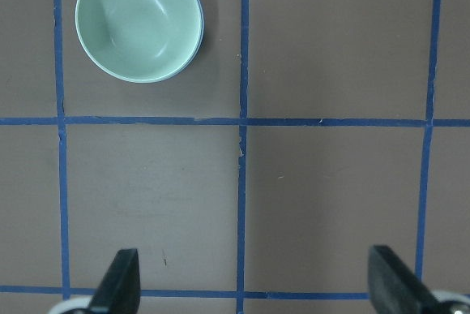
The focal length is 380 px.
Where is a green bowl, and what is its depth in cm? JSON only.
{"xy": [139, 14], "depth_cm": 46.7}
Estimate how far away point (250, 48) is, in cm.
48.4
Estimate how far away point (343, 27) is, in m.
0.479
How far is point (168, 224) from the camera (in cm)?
50.8
